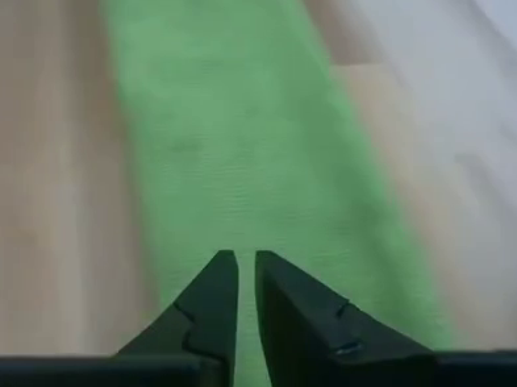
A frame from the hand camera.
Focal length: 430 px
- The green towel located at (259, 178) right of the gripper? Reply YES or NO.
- YES
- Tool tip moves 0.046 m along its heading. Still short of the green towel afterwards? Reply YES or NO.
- YES
